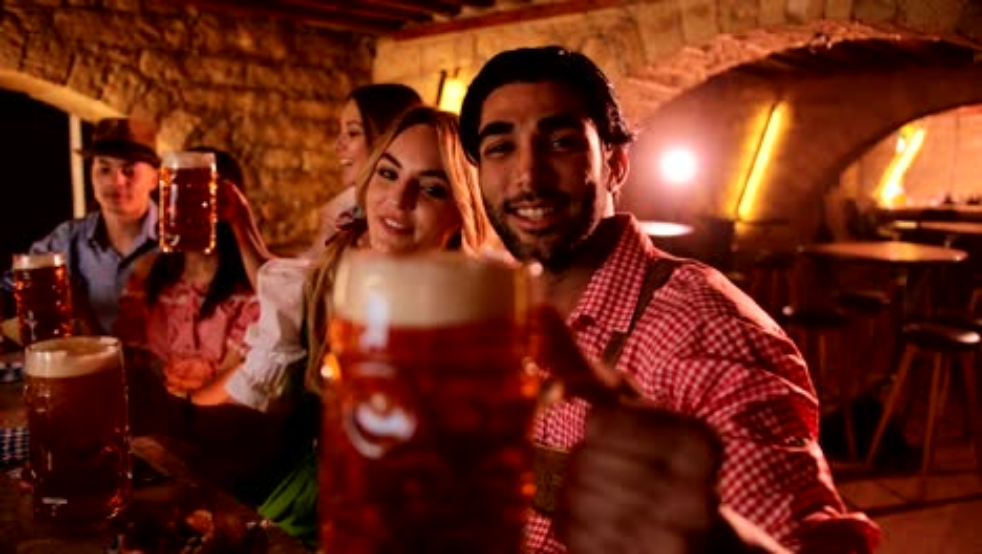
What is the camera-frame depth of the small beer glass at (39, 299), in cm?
214.8
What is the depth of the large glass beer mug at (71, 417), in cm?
126.1
